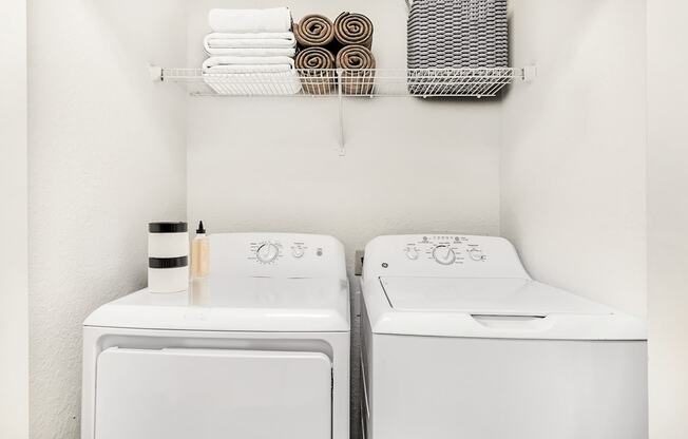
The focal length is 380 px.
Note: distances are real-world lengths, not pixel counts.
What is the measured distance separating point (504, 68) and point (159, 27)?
4.56ft

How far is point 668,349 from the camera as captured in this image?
595 mm

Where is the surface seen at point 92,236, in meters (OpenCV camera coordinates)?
(-0.75, 0.05, 1.14)

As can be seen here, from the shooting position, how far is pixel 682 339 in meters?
0.58

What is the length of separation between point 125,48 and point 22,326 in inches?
36.7

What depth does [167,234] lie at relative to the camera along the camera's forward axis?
120 cm

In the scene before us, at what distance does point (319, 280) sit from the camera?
1.42 meters

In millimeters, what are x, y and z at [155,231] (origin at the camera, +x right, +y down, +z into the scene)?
(-584, 38, 1190)

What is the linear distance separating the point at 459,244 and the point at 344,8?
122cm

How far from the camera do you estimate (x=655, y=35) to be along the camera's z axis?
0.61m

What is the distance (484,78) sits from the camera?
1590mm

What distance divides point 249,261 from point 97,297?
515 millimetres

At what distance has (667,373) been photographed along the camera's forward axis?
59 centimetres

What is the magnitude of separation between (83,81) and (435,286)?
123 cm

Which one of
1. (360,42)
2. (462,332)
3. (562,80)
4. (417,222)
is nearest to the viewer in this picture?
(462,332)

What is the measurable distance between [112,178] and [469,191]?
147cm

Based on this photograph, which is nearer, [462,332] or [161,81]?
[462,332]

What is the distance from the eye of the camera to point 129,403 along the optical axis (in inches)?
36.1

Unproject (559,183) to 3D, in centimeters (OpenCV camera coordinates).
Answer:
(72, -12, 128)

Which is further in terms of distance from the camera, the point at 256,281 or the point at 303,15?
the point at 303,15

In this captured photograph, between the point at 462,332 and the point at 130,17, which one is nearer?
the point at 462,332

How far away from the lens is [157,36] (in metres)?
1.53

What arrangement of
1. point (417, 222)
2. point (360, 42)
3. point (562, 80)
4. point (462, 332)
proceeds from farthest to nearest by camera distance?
1. point (417, 222)
2. point (360, 42)
3. point (562, 80)
4. point (462, 332)
